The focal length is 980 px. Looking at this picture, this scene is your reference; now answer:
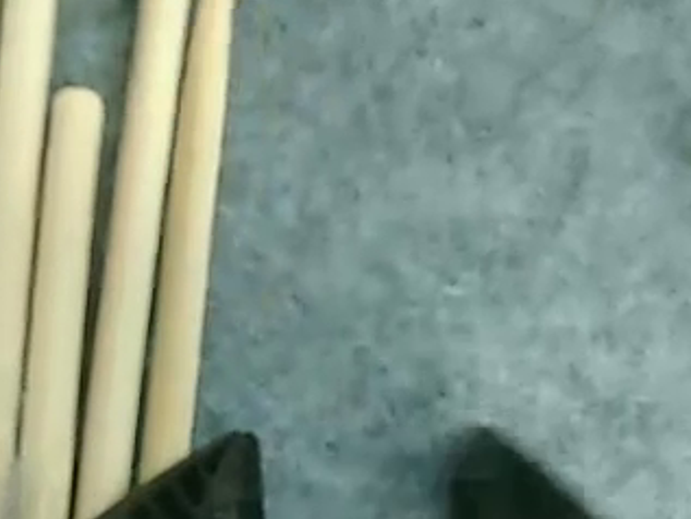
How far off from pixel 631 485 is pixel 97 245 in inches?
3.00

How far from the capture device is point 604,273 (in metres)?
0.131

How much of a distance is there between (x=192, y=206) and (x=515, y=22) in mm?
48

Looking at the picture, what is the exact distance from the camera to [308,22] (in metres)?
0.124

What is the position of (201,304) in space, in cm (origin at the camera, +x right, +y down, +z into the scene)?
(-1.8, 0.5, 12.0)

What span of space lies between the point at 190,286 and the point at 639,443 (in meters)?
0.063

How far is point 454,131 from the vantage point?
0.127 metres

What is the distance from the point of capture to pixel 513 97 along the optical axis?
129 mm

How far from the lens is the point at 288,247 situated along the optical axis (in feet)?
0.401

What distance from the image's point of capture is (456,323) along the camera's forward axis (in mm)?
126

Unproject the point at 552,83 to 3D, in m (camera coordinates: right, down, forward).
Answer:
(0.027, -0.023, 0.130)

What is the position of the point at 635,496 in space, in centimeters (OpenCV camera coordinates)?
(3.9, 3.2, 13.1)

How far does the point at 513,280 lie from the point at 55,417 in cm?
6.0

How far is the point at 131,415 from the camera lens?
0.118 meters

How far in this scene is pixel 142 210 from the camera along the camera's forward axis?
0.117 metres

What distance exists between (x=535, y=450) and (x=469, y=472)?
16mm

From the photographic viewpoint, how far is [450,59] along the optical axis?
0.417 ft

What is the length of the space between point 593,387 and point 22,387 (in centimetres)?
7.2
